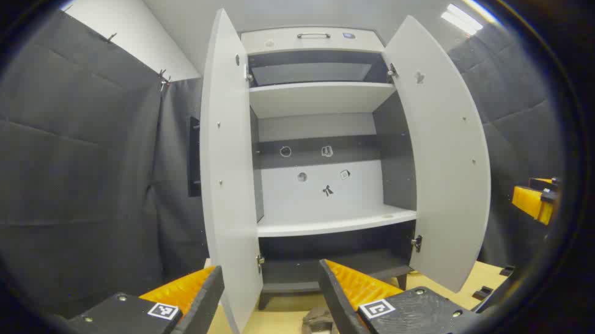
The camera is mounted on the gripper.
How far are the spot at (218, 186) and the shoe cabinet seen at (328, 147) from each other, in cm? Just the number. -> 59.0
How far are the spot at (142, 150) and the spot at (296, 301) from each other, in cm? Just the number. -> 115.8
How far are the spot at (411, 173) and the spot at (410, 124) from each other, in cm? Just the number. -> 16.7
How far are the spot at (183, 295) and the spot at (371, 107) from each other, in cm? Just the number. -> 84.7
